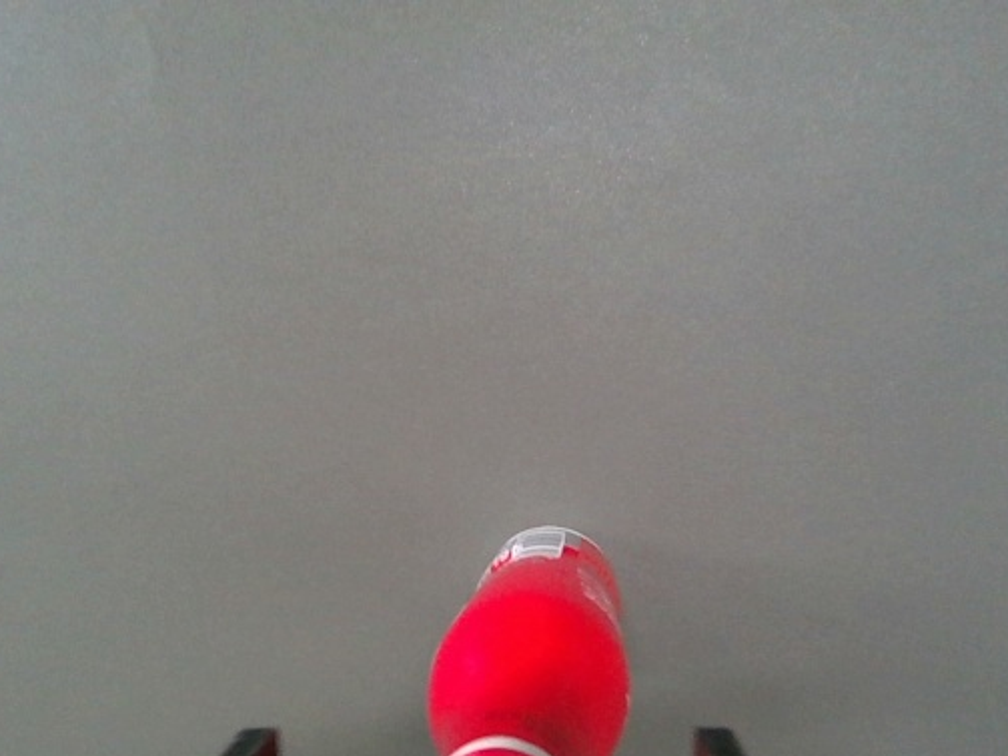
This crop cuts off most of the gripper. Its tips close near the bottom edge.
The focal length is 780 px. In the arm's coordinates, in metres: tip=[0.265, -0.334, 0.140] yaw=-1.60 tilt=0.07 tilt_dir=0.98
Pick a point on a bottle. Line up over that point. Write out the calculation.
Bottle: at (528, 682)
Spot straight below the gripper: (477, 747)
Offset right in the image ~ 0.011 m
Offset up in the image ~ 0.013 m
Image right, in the arm's axes = (cos(yaw), sin(yaw)) = (cos(-1.60), sin(-1.60)) = (-0.029, -1.000)
Image up, in the arm's axes = (-sin(yaw), cos(yaw)) = (1.000, -0.029)
Move = offset right * image right + offset up * image up = 0.011 * (-0.029, -1.000) + 0.013 * (1.000, -0.029) = (0.013, -0.011) m
Target = tip + move = (0.265, -0.334) + (0.013, -0.011) = (0.278, -0.345) m
Length of the move = sqrt(0.013**2 + (-0.011)**2) = 0.017 m
Lined up to begin with (within 0.02 m)? 0.017 < 0.02, so yes
